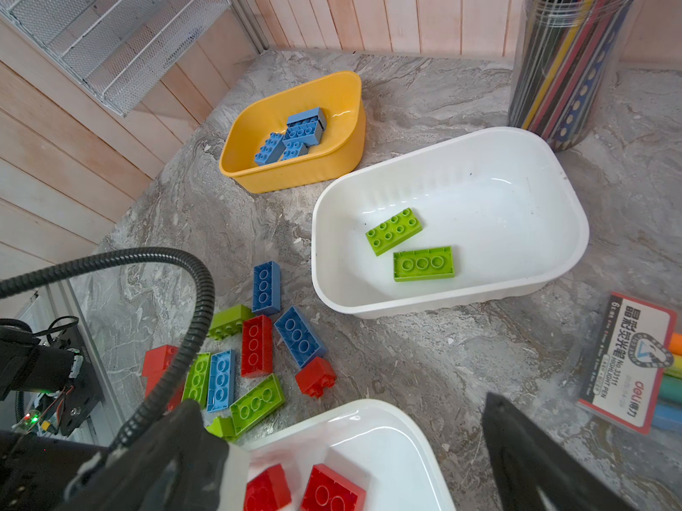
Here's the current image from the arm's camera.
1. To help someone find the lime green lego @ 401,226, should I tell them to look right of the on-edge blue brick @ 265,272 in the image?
Yes.
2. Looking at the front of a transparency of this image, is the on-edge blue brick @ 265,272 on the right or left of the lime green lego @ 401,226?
Left.
